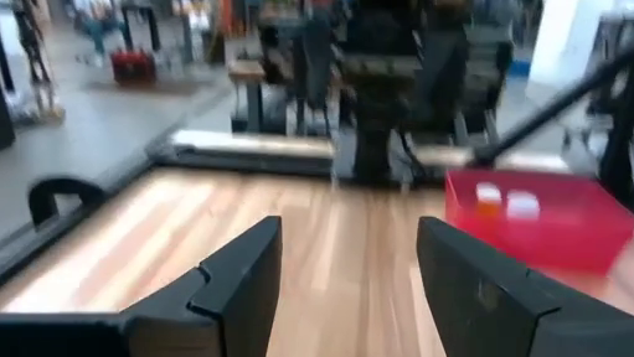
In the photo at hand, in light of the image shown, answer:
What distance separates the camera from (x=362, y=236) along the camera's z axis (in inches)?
20.28

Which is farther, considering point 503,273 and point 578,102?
point 578,102

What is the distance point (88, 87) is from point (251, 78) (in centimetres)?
421.9

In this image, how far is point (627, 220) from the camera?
43.4 cm

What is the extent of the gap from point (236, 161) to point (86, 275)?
314mm

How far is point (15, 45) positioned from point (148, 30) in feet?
4.501

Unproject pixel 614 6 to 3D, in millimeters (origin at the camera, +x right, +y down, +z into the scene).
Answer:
(3190, -1840, 4178)

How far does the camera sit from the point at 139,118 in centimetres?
381.5

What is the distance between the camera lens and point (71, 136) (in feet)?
10.877

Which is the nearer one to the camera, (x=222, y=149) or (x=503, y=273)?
(x=503, y=273)

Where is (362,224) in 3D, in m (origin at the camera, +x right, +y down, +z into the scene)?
(0.061, 0.062, 0.541)

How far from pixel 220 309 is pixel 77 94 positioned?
5412mm

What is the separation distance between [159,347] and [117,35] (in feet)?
18.568

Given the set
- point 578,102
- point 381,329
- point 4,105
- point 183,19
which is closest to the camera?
point 381,329

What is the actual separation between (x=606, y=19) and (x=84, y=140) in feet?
17.313

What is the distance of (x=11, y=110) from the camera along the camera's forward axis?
3471 millimetres

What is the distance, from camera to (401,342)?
0.360 metres

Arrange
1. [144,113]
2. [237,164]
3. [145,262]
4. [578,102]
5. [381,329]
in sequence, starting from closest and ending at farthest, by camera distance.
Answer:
[381,329]
[145,262]
[578,102]
[237,164]
[144,113]

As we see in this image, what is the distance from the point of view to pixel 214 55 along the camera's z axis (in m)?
4.967

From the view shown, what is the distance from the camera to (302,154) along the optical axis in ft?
2.409

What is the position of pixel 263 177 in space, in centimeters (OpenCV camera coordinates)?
(-8.9, -0.1, 67.6)

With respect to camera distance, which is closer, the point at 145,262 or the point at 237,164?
the point at 145,262

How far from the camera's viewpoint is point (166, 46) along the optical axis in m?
4.905
